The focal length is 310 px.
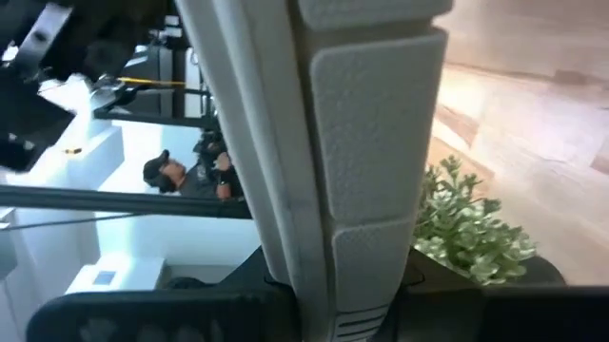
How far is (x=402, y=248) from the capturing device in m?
0.062

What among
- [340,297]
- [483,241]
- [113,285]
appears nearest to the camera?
[340,297]

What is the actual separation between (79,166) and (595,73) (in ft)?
15.343

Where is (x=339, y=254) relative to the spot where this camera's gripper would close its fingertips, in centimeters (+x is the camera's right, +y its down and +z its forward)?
(-0.3, -0.2, -4.8)

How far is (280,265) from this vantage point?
0.203 feet

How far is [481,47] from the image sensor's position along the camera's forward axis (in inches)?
14.23

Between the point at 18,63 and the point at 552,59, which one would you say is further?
the point at 552,59

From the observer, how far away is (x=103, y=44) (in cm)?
17.5

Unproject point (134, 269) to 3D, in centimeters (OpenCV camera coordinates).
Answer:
(-240.2, 143.7, 438.8)

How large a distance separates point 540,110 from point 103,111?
201.2 cm

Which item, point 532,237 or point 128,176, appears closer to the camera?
point 532,237

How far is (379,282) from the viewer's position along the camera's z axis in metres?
0.065

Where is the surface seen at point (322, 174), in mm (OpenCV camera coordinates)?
(3, 1, 54)

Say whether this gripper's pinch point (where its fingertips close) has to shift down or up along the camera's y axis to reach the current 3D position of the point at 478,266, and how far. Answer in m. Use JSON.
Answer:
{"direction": "down", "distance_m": 0.039}

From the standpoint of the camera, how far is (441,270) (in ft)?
0.211

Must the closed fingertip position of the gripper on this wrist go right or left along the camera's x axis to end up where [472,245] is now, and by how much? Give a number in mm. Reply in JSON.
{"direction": "right", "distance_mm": 93}

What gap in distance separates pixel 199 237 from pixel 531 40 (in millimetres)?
4557

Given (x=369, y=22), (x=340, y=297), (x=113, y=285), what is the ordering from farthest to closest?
1. (x=113, y=285)
2. (x=340, y=297)
3. (x=369, y=22)

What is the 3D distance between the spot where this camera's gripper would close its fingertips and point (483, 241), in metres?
0.130

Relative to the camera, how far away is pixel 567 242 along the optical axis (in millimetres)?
253

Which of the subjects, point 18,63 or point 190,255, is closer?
point 18,63

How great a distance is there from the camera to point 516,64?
1.032 feet

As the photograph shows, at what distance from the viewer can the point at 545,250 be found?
0.886 ft

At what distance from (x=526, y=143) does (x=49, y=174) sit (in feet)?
14.164

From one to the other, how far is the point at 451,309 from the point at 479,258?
6.49 inches

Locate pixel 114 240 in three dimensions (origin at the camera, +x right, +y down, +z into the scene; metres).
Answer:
(-2.694, 1.034, 4.398)

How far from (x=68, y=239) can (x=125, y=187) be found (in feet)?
2.873
